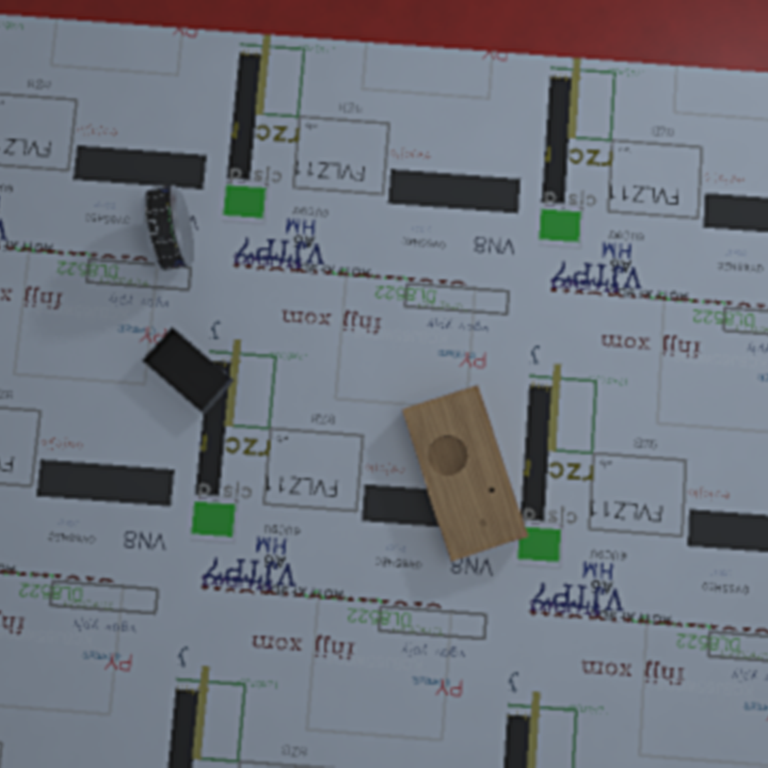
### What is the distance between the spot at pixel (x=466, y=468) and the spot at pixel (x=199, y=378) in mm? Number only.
301

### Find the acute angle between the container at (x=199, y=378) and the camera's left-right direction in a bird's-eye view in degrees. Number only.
41

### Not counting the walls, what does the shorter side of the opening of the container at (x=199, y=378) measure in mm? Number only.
43

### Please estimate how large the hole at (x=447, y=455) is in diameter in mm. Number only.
42

